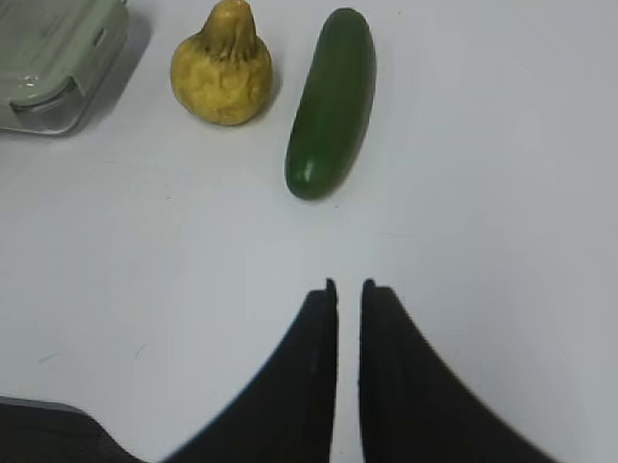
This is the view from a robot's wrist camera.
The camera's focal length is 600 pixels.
With sorted(objs, key=lambda o: o.x), would the lid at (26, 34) appear after or before a detection at the image's centre column?
Before.
A crop window starts centred on the image; to bring it closer to the lid, should it slide left or right?
Left.
Rotate this image 180 degrees: would the lid then appear higher than the cucumber?
No.
Which is safer from a crop that removes the bottom part of the photo, the lid or the cucumber?
The lid.
